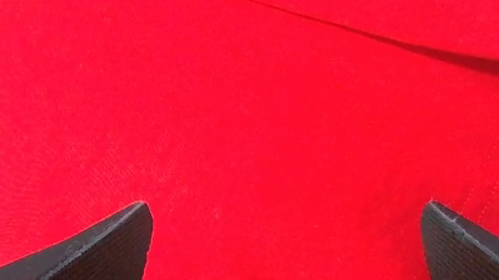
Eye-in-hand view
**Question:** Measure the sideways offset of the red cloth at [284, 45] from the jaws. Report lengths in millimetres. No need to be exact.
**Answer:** 1 mm to the left

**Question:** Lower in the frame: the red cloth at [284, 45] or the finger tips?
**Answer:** the finger tips

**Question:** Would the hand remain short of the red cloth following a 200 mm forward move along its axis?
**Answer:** no

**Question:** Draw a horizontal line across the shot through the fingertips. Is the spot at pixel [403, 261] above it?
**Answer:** no

